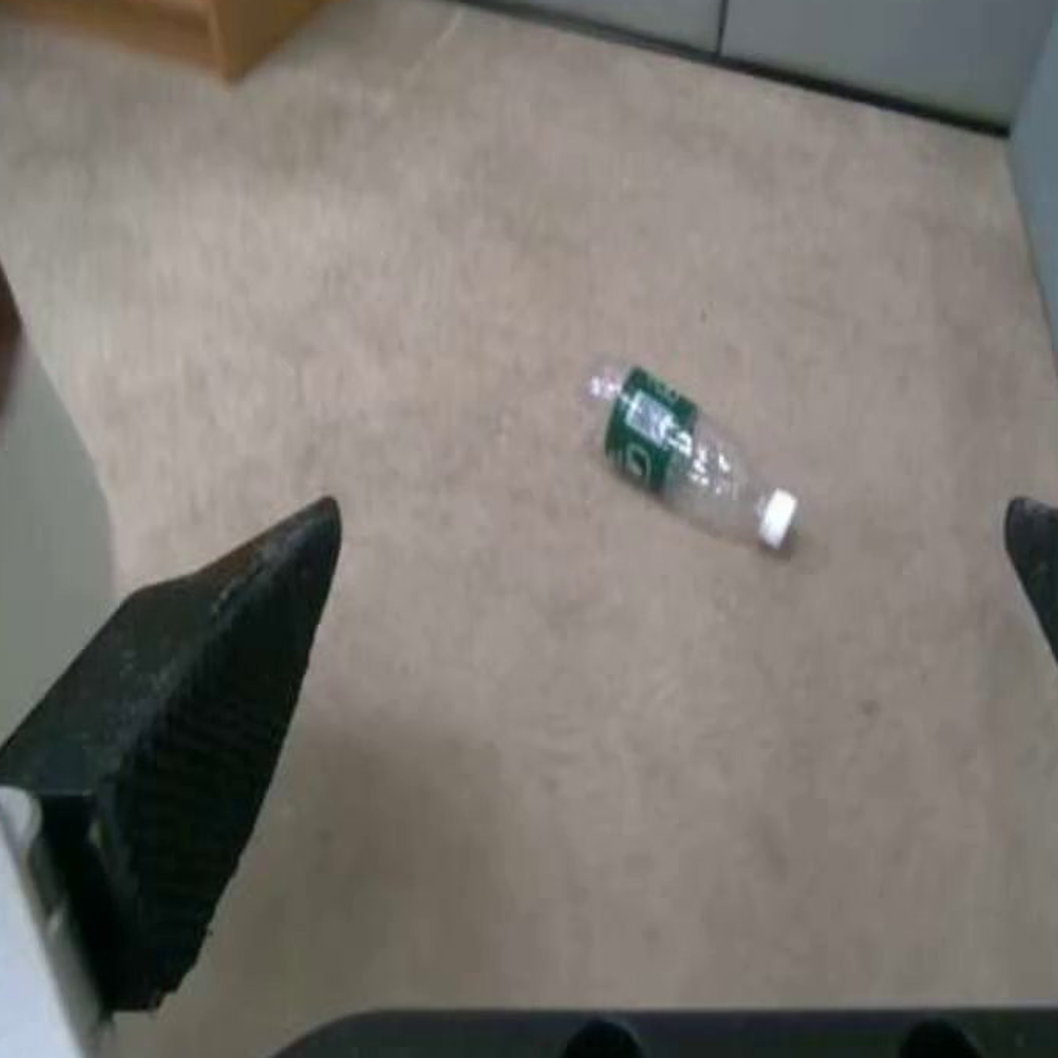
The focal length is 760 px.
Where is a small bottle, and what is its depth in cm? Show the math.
Location: (664, 445)
Edges: (586, 389), (789, 527)
Apparent size = sqrt((789 - 586)^2 + (527 - 389)^2) = 245 px
True size ≈ 21.1 cm
Depth = focal length * true size / apparent size = 760 * 21.1 / 245 = 65.5 cm
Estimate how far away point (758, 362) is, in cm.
75.6
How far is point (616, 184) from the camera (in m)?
0.93
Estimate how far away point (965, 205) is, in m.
0.99
